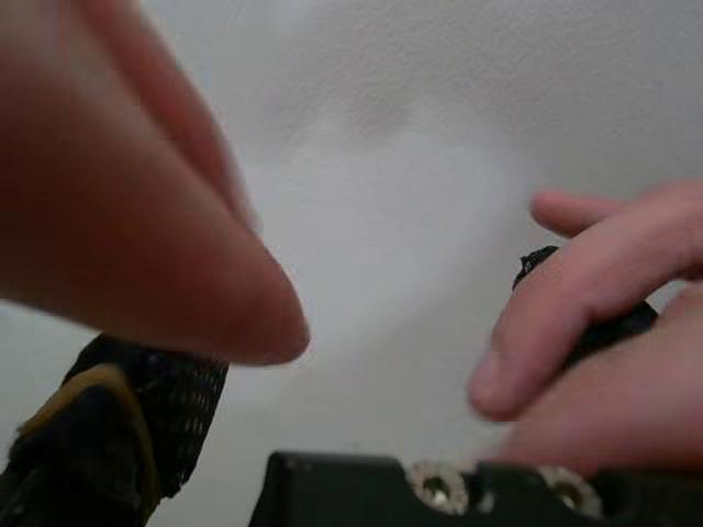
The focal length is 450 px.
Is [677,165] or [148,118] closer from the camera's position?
[148,118]

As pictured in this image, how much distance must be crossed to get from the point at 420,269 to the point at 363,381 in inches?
3.35

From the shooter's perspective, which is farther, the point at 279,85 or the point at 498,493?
the point at 279,85

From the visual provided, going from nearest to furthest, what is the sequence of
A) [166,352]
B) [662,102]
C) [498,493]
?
[498,493]
[166,352]
[662,102]

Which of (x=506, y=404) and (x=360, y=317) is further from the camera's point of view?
(x=360, y=317)

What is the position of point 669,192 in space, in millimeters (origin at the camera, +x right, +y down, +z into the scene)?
(67, -13, 94)

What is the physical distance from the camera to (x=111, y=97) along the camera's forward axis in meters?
0.061

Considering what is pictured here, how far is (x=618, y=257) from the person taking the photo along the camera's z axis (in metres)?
0.081

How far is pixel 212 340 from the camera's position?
0.215 feet

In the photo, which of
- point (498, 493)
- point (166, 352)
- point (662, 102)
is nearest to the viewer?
point (498, 493)

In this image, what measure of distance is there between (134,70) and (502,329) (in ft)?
0.269

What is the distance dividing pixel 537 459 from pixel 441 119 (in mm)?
227

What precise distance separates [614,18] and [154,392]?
27.6 centimetres

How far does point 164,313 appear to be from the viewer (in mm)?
65

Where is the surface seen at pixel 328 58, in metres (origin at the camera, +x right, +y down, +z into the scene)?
(-0.014, -0.117, 0.263)

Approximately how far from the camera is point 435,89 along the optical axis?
0.850 feet

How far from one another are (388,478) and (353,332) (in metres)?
0.251

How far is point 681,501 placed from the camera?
0.053 meters

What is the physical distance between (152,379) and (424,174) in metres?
0.228

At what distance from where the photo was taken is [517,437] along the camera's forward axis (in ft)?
0.231

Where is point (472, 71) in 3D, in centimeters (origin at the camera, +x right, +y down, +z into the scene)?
(6.8, -10.5, 25.3)

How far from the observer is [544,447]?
0.066 meters

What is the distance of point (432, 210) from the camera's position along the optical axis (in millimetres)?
278
